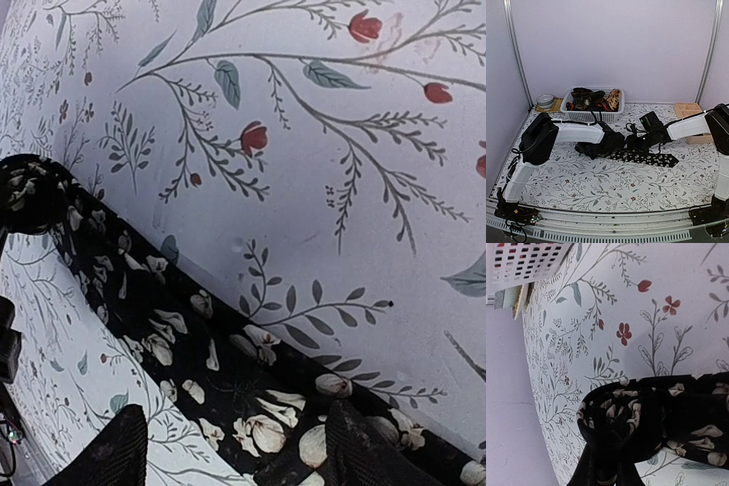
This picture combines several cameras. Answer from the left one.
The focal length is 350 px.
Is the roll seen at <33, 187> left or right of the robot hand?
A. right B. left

B.

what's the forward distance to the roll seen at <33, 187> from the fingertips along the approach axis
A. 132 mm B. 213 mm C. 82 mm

A.

